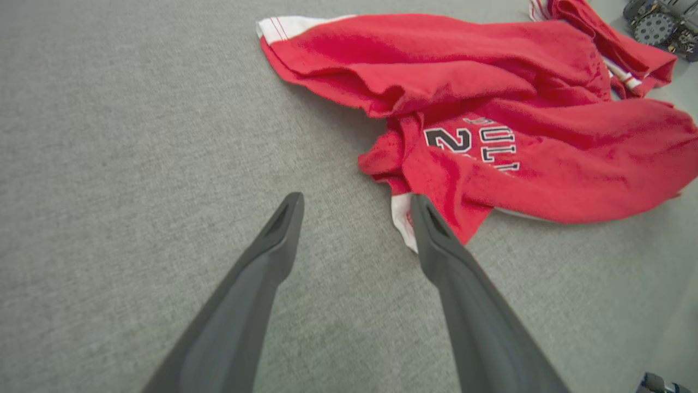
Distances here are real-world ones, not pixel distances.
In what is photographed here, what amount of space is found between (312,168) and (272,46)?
4.25 inches

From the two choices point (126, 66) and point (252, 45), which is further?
point (252, 45)

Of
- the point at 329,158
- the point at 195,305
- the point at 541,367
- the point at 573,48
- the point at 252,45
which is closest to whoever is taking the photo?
the point at 541,367

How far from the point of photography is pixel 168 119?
15.1cm

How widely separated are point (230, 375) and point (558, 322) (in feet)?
0.580

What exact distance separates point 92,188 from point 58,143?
0.037 metres

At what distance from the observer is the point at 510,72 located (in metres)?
0.200

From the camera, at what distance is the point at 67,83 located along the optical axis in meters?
0.152

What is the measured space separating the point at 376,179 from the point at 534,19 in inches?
15.71

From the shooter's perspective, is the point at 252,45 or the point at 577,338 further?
the point at 252,45

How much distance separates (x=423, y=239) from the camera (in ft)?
0.284

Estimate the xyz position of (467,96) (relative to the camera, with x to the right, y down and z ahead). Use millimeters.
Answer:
(76, -58, 170)

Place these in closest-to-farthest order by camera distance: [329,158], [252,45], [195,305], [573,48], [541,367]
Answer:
1. [541,367]
2. [195,305]
3. [329,158]
4. [252,45]
5. [573,48]

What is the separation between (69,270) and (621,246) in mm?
332

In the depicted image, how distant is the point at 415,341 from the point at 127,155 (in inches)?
6.73

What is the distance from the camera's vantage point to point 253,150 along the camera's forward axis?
0.495 ft

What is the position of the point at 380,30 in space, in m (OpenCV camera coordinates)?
(0.023, -0.114, 0.193)

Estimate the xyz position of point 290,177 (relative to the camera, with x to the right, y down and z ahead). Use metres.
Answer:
(-0.032, -0.005, 0.147)

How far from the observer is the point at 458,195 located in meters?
0.143

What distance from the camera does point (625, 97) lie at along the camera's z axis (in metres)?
0.298

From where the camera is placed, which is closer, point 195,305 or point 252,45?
point 195,305

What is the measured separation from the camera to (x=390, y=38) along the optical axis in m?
0.191

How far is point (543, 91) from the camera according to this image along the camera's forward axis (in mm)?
221
